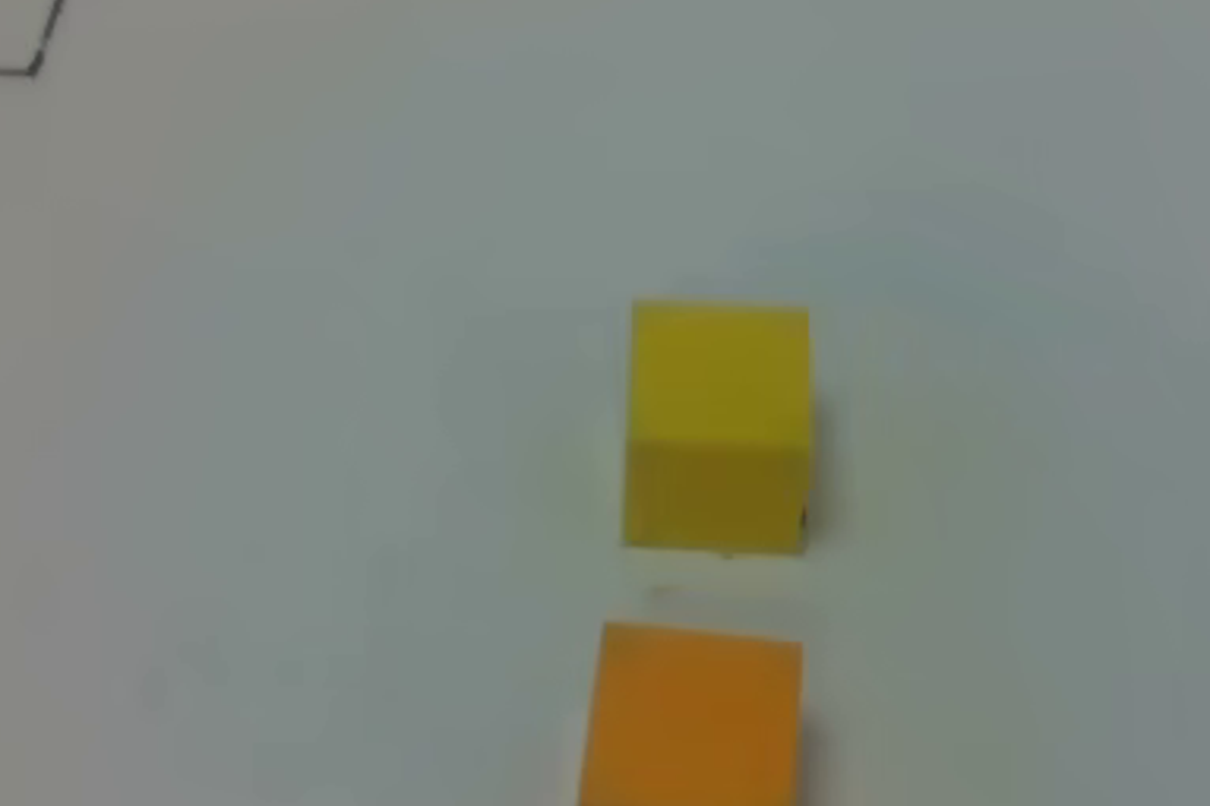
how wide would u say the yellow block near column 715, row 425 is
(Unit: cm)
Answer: 4.0 centimetres
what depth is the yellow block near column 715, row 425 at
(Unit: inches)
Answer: 16.3 inches
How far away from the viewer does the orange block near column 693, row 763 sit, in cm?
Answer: 36.4 centimetres
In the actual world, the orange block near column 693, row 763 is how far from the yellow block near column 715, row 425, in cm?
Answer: 8.3 centimetres
